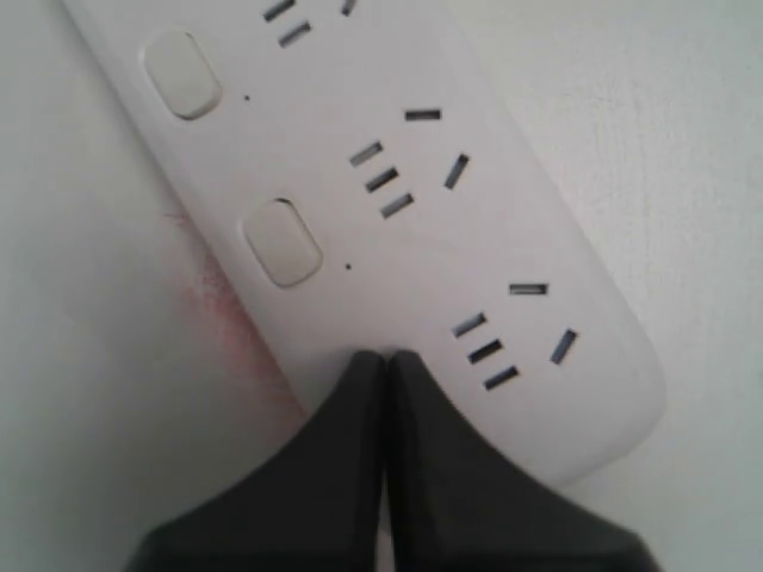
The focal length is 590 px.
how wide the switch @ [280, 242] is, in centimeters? Approx. 1.2 cm.
